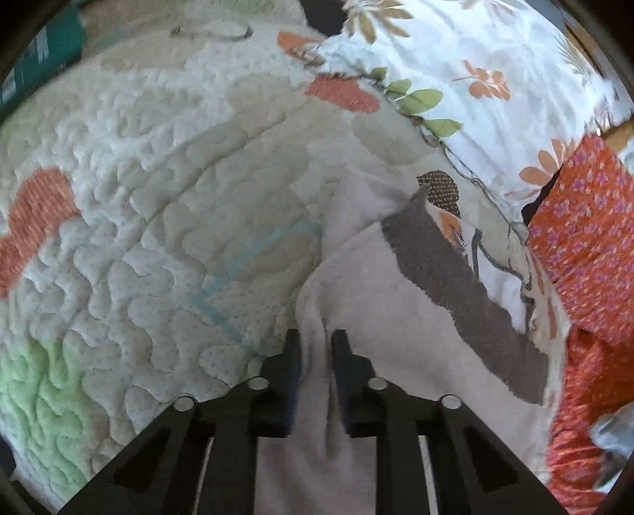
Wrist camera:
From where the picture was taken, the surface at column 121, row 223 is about 3.9 inches away.
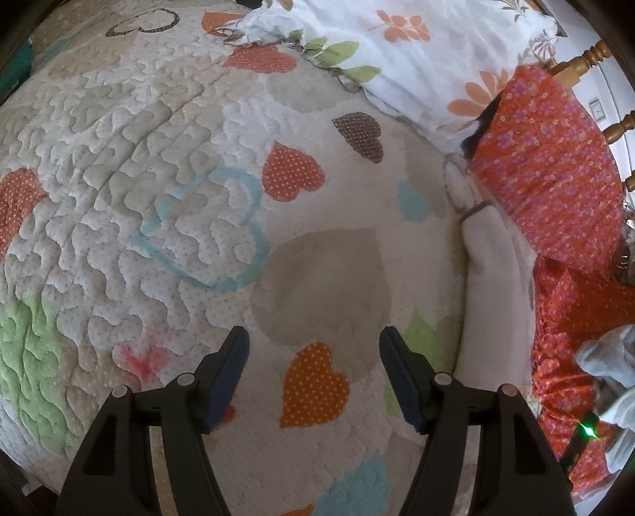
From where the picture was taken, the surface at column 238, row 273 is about 6.0 inches away.
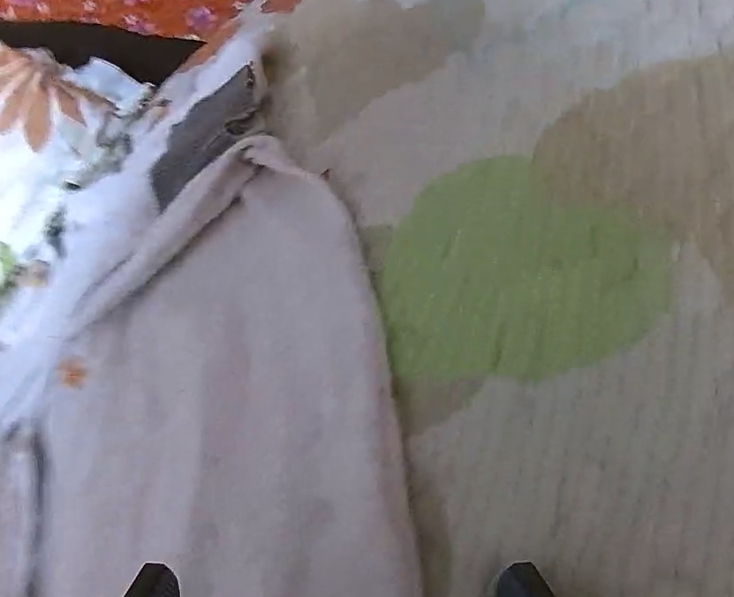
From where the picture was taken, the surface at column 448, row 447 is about 5.2 inches away.
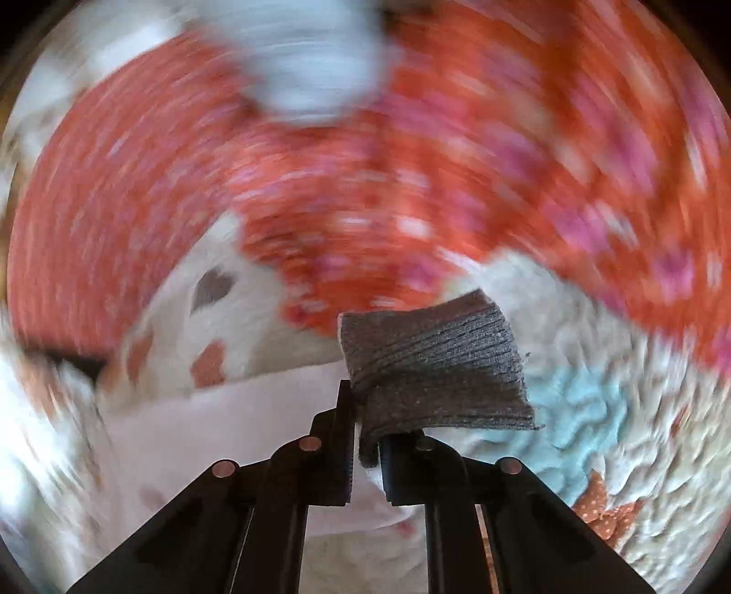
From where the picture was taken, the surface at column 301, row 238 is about 10.4 inches away.
